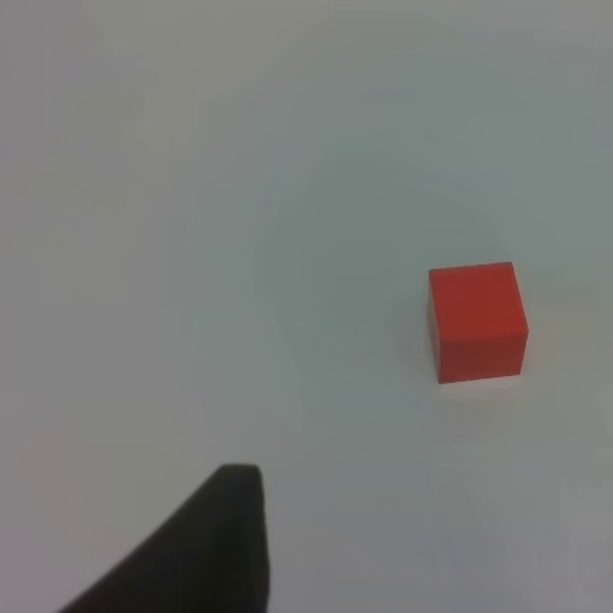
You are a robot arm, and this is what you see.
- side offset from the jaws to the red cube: Right: 1.8 centimeters.
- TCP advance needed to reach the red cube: 21.6 centimeters.
